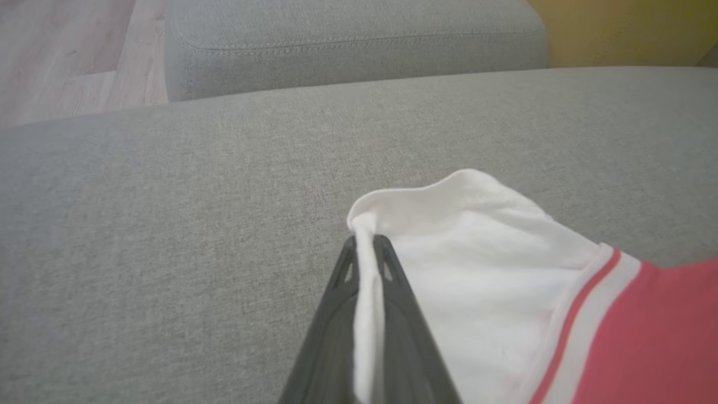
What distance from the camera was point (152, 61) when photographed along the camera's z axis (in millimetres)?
895

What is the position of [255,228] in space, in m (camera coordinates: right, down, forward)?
(-0.048, 0.012, 0.137)

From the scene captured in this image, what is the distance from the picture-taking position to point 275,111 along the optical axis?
200 mm

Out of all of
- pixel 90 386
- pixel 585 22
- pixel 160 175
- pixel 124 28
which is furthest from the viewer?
pixel 124 28

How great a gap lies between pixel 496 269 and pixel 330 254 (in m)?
0.071

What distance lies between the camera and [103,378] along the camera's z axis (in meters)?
0.097

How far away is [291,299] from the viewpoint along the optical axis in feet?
0.382

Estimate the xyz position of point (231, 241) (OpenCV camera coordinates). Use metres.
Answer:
(-0.058, 0.018, 0.132)

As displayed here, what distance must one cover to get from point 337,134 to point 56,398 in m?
0.171

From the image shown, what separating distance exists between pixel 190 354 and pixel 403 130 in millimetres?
162

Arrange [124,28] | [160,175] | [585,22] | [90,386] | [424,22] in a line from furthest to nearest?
1. [124,28]
2. [585,22]
3. [424,22]
4. [160,175]
5. [90,386]

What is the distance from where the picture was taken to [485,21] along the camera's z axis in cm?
40.1

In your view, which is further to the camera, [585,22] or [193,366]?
[585,22]

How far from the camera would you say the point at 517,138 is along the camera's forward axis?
0.188 meters

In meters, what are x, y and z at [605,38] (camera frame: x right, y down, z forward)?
(0.378, -0.252, 0.431)

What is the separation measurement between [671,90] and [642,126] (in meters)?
0.103

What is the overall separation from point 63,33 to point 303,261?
4.668 ft

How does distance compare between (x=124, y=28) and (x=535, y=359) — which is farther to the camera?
(x=124, y=28)

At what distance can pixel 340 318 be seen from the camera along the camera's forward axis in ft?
0.225

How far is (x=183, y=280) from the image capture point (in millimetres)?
120

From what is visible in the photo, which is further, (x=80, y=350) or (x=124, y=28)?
(x=124, y=28)

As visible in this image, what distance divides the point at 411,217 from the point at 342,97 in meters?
0.123

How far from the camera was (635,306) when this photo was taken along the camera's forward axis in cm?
11.0
